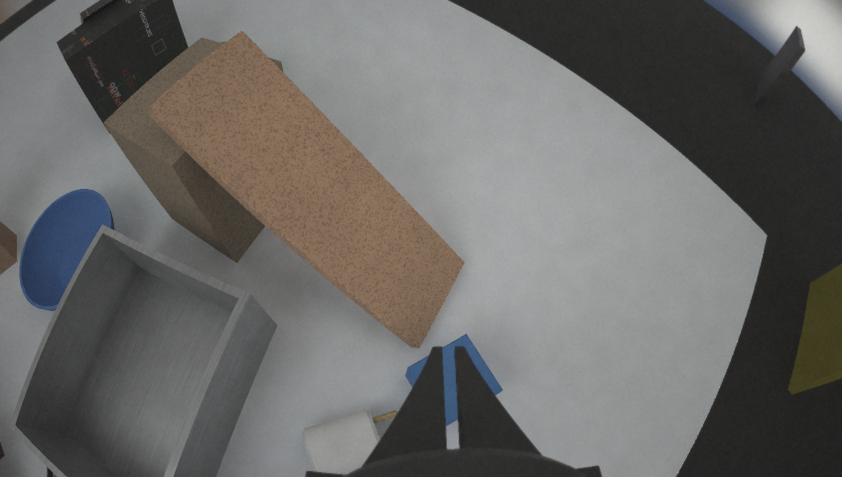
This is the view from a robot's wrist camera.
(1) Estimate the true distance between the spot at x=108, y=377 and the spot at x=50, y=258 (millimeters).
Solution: Approx. 140 millimetres.
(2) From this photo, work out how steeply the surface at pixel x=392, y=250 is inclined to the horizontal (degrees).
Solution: Approx. 40°.
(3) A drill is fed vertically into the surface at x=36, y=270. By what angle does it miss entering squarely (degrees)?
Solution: Approx. 58°.
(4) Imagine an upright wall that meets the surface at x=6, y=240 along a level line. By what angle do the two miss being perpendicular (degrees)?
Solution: Approx. 90°.
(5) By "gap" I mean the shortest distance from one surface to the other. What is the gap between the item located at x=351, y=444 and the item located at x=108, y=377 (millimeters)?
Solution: Approx. 48 millimetres.
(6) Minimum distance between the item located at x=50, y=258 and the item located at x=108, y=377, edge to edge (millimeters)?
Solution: Approx. 9 millimetres.
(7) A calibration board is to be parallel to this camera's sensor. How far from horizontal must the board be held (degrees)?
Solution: Approx. 29°.
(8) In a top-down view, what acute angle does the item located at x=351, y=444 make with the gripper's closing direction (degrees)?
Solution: Approx. 22°.
